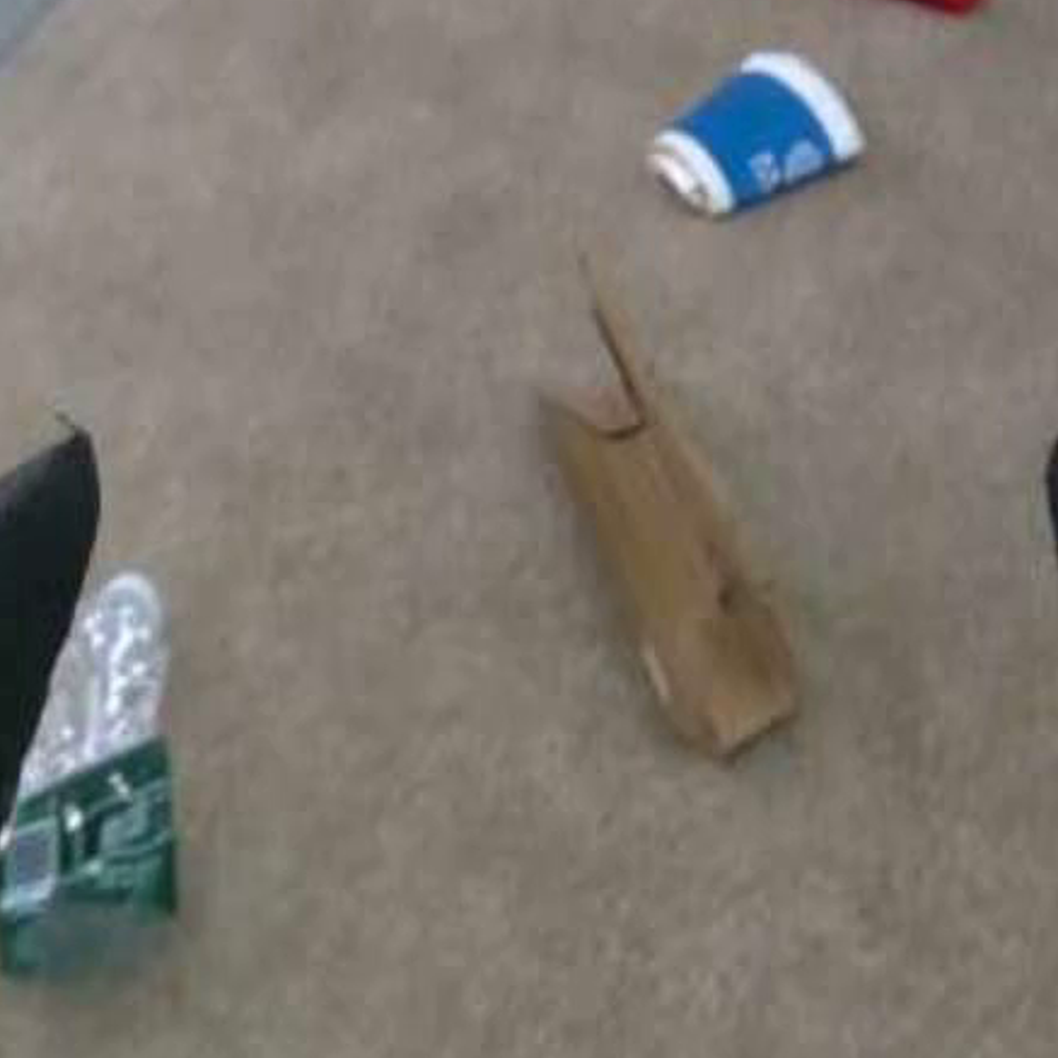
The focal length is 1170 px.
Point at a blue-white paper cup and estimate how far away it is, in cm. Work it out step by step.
Location: (774, 124)
Edges: (688, 203), (830, 83)
Apparent size = √((830 − 688)² + (203 − 83)²) = 186 px
True size ≈ 12.3 cm
Depth = focal length × true size / apparent size = 1170 × 12.3 / 186 = 77.4 cm
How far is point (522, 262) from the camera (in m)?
0.745
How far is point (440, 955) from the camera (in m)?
0.457
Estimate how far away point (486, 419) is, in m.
0.652
